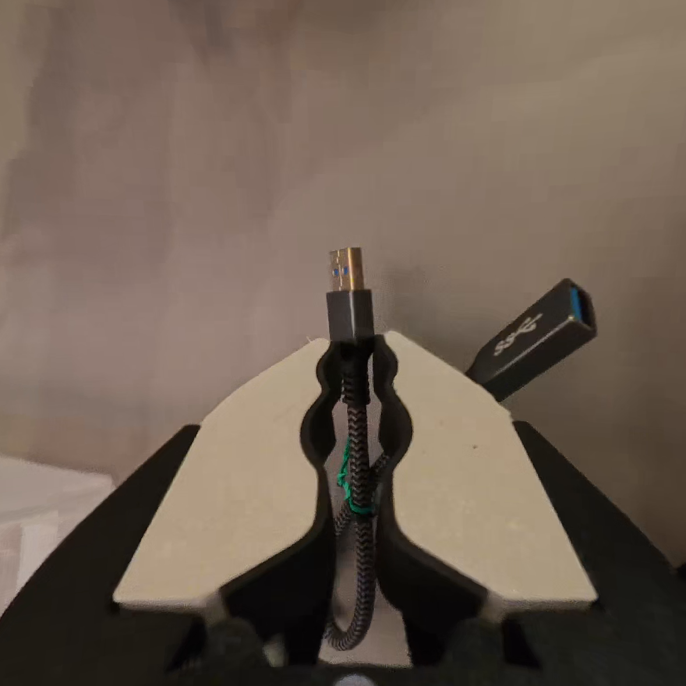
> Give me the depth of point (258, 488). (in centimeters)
Somewhere near 7.8 cm.
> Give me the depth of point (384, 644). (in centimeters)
Somewhere near 17.5 cm.
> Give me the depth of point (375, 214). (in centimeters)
Somewhere near 18.0 cm.
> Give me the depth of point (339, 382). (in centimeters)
Somewhere near 12.0 cm.
